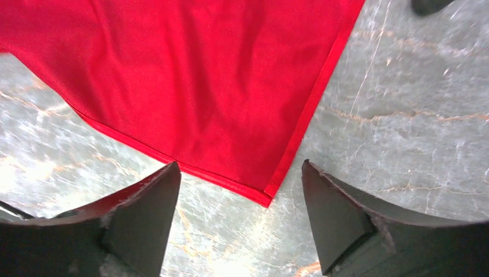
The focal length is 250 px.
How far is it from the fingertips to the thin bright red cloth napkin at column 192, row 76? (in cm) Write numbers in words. Ten centimetres
